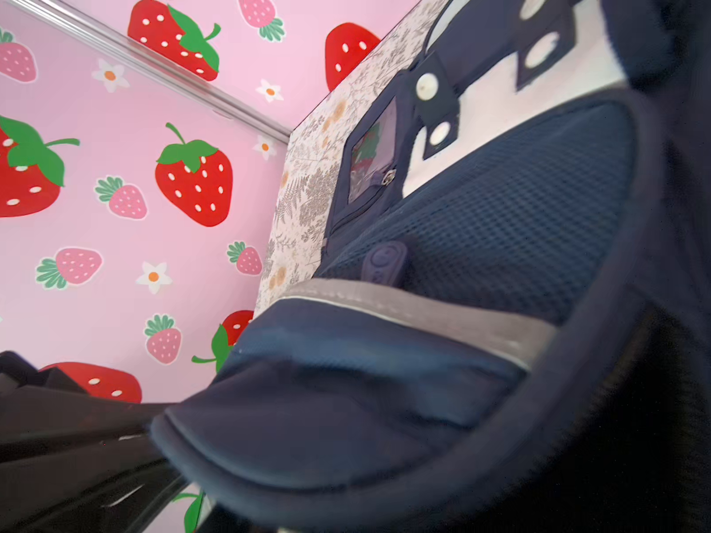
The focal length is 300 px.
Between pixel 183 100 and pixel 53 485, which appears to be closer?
pixel 53 485

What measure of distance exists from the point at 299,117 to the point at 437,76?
582 millimetres

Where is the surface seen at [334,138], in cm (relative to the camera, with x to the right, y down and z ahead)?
(-4.0, -21.5, 52.9)

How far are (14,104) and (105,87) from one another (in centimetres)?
14.6

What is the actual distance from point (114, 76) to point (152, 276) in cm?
39.3

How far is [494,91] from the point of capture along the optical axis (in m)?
0.173

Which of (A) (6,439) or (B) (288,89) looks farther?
(B) (288,89)

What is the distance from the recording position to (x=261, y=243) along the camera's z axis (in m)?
0.740

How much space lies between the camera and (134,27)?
534mm

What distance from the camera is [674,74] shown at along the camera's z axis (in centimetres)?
10.5

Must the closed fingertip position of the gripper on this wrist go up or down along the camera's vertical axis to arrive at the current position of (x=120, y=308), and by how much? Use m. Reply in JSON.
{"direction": "down", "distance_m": 0.028}

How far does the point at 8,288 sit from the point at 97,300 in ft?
0.408

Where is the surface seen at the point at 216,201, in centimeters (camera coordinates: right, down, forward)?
(-33.1, -14.5, 67.8)

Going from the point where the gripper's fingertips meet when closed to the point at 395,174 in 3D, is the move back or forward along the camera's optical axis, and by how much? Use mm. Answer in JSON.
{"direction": "forward", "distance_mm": 152}

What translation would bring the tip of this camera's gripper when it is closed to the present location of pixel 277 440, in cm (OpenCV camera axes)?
(-0.9, -1.0, -2.5)

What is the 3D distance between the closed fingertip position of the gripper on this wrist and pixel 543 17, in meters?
0.206

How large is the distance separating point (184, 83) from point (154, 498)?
761mm

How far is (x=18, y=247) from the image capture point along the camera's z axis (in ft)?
1.528

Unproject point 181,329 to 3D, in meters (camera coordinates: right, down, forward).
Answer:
(-0.379, 0.127, 0.617)

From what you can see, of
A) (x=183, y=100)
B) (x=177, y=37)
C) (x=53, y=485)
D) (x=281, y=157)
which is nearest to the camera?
(x=53, y=485)

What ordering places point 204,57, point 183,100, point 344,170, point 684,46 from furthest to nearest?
1. point 183,100
2. point 204,57
3. point 344,170
4. point 684,46

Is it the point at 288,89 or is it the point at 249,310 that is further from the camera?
the point at 249,310

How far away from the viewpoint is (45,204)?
1.606ft

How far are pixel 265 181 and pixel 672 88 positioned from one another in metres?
0.750

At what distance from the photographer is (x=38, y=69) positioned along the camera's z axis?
490 millimetres

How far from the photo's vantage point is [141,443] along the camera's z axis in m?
0.100

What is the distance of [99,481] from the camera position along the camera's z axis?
9.1 cm
